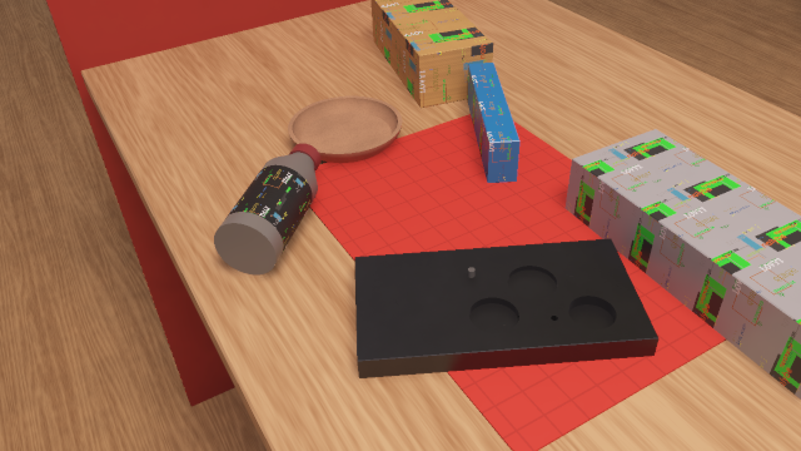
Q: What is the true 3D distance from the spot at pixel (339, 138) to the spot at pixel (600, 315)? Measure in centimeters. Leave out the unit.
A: 34.5
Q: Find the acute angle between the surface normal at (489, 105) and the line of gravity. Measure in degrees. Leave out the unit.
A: 0
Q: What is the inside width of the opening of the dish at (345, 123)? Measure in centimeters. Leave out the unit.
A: 11.1
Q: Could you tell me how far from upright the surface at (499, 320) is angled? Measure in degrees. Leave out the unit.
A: 90
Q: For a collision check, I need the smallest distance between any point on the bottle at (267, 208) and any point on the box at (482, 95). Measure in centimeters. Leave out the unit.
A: 15.8
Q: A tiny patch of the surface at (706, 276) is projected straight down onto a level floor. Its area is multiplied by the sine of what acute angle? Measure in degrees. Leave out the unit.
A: 0
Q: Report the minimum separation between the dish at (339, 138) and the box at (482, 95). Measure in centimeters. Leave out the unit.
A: 7.7
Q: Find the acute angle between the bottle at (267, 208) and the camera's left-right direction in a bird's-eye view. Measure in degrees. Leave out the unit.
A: 75
